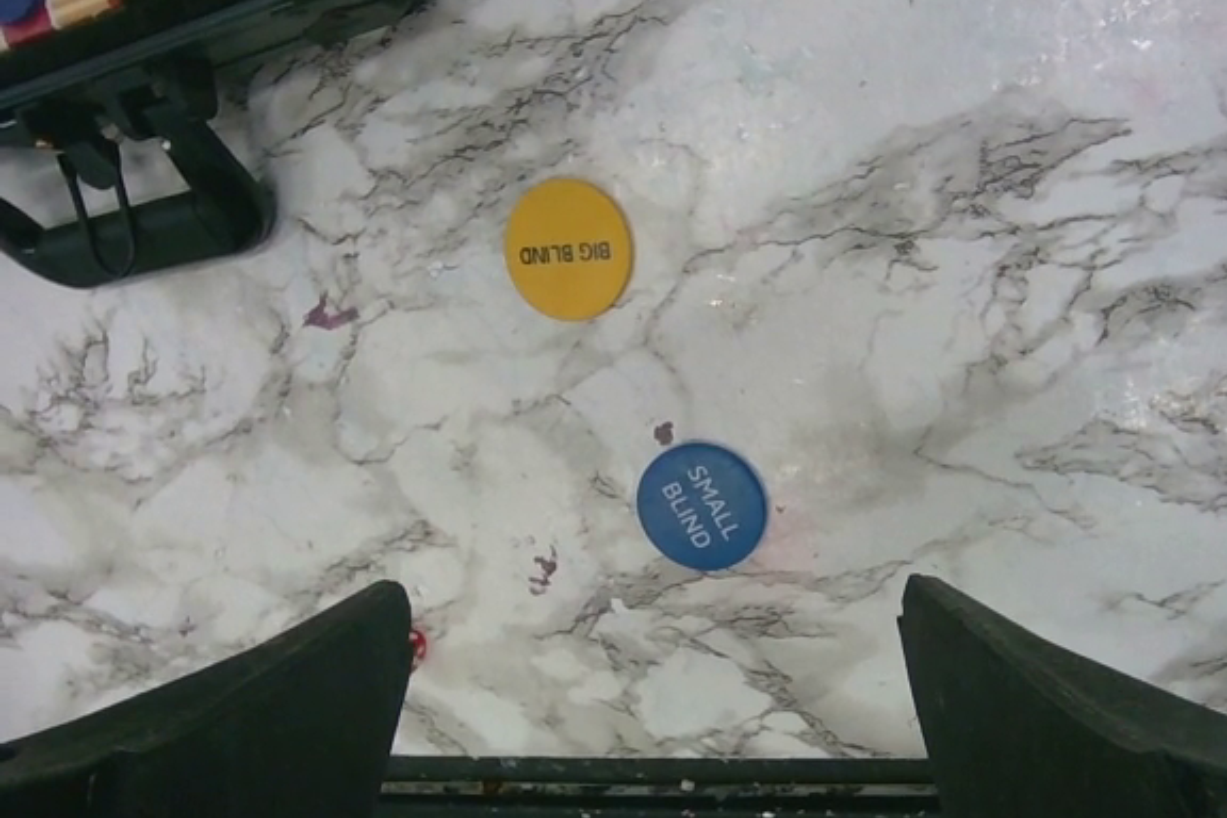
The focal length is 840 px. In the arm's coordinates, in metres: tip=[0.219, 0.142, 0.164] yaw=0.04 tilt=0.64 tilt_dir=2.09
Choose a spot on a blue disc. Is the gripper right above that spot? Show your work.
Blue disc: at (704, 497)
Going straight down, the gripper lands at: (817, 417)
Gap right in the picture ≈ -0.041 m
Gap up in the picture ≈ -0.031 m
Picture right, in the arm's axes = (cos(yaw), sin(yaw)) = (cos(0.04), sin(0.04)) = (0.999, 0.040)
Picture up, in the arm's axes = (-sin(yaw), cos(yaw)) = (-0.040, 0.999)
Move = gap right × picture right + gap up × picture up = -0.041 × (0.999, 0.040) + (-0.031) × (-0.040, 0.999) = (-0.040, -0.033) m
New position = tip + move = (0.219, 0.142) + (-0.040, -0.033) = (0.179, 0.109) m
Distance to move = √((-0.040)² + (-0.033)²) = 0.052 m
Lined up (within 0.02 m)? 0.052 ≥ 0.02, so no
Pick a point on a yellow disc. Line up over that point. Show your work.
Yellow disc: at (569, 250)
Going straight down, the gripper lands at: (817, 417)
Gap right in the picture ≈ -0.087 m
Gap up in the picture ≈ 0.057 m
Picture right, in the arm's axes = (cos(yaw), sin(yaw)) = (cos(0.04), sin(0.04)) = (0.999, 0.040)
Picture up, in the arm's axes = (-sin(yaw), cos(yaw)) = (-0.040, 0.999)
Move = gap right × picture right + gap up × picture up = -0.087 × (0.999, 0.040) + 0.057 × (-0.040, 0.999) = (-0.089, 0.053) m
New position = tip + move = (0.219, 0.142) + (-0.089, 0.053) = (0.130, 0.195) m
Distance to move = √((-0.089)² + 0.053²) = 0.104 m
Lined up already (within 0.02 m)? 0.104 ≥ 0.02, so no
